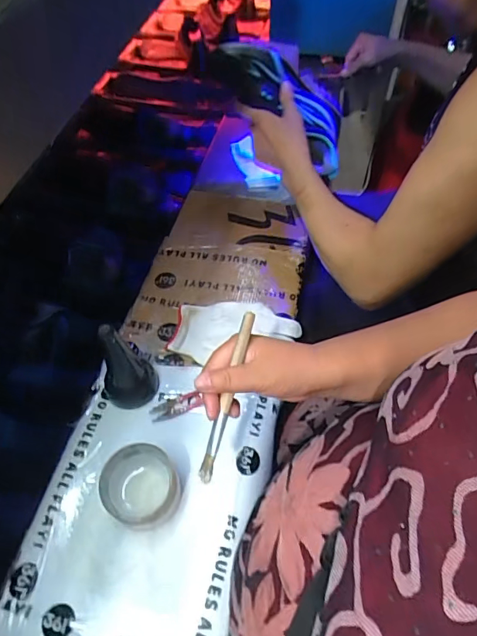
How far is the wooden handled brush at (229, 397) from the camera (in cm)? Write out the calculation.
Edges: (251, 311), (203, 482)
True span across the view ≈ 16.0 cm
Span in the image = √((251 - 203)² + (482 - 311)²) = 178 px
Focal length ≈ 440 px
Depth = focal length · true span / span in the image = 440 · 16.0 / 178 = 39.6 cm
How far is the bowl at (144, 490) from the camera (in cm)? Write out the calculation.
Edges: (140, 443), (140, 528)
True span across the view ≈ 9.7 cm
Span in the image = 528 - 443 = 85 px
Depth = focal length · true span / span in the image = 440 · 9.7 / 85 = 50.2 cm
